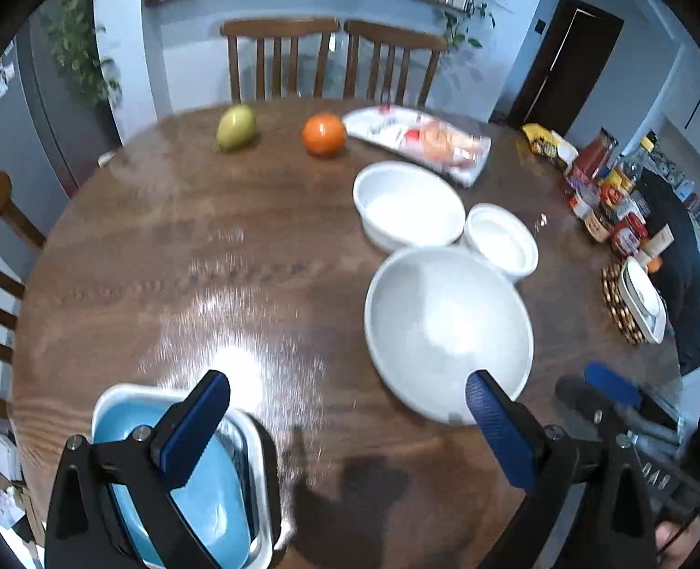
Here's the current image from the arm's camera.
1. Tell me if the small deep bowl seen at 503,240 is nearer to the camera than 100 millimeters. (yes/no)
no
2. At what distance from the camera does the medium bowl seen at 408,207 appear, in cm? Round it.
32
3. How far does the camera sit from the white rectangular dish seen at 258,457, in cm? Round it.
15
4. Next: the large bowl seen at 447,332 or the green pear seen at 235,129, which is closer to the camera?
large bowl
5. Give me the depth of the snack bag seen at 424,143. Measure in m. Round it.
0.35
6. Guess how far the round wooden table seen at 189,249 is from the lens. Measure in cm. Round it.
26
